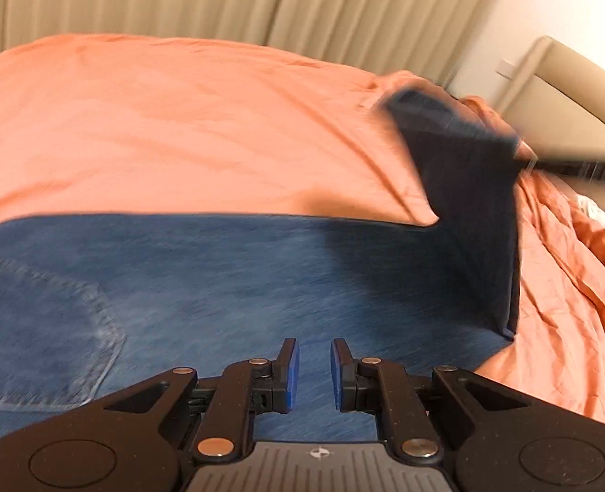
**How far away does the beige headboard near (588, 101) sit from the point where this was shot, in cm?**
100.7 centimeters

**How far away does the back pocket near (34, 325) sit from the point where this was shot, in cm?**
18.5 centimeters

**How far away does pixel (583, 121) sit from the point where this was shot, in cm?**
102.9 centimeters

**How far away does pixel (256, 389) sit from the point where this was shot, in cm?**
9.5 centimeters

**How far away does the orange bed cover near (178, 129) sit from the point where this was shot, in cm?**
46.3 centimeters

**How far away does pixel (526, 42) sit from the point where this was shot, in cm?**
131.0 centimeters

